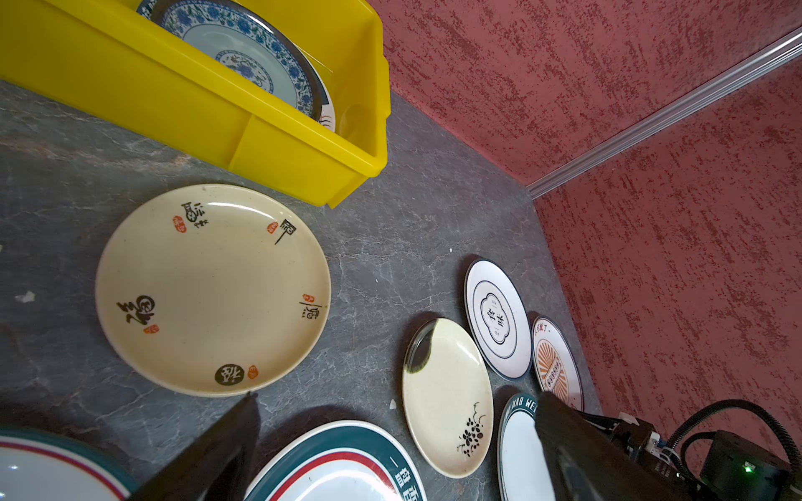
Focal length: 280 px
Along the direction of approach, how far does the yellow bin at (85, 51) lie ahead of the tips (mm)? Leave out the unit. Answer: 134
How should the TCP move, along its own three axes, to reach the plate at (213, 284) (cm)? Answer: left: 13.8 / down: 3.1 / forward: 12.0
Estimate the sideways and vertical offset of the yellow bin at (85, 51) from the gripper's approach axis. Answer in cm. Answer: left: 17.8 / up: 11.0
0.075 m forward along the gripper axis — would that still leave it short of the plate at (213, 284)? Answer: Yes
